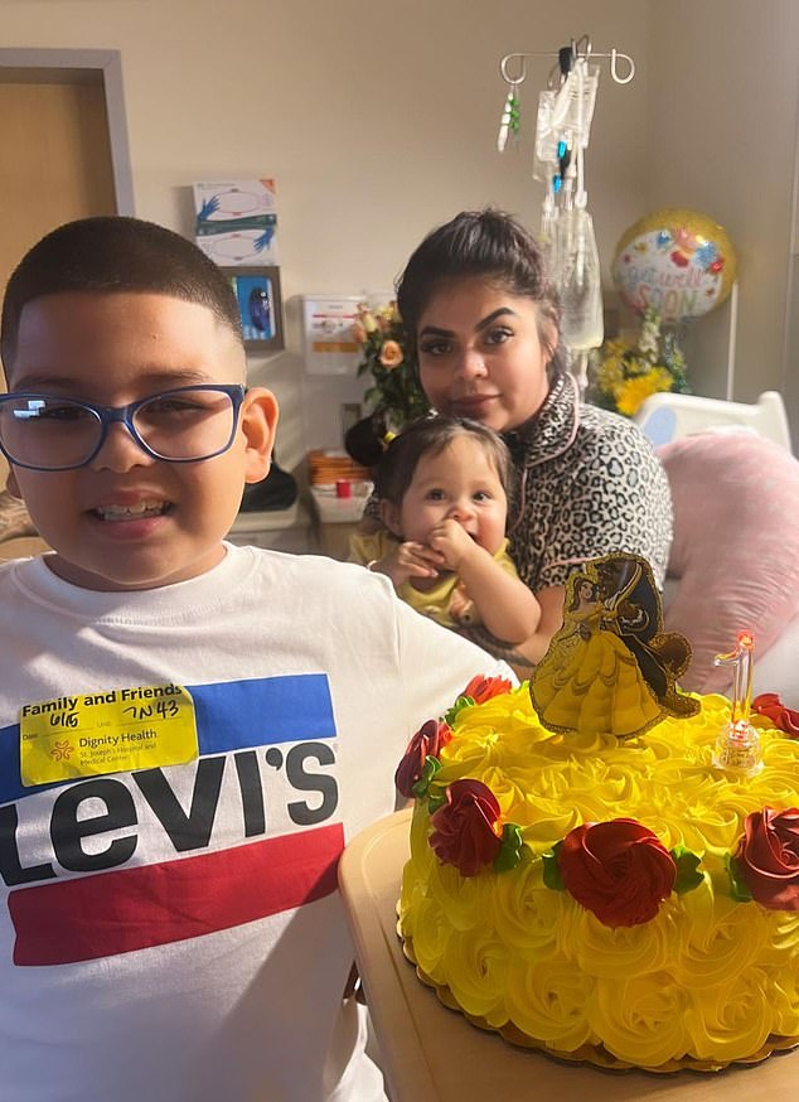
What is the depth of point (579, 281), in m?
2.432
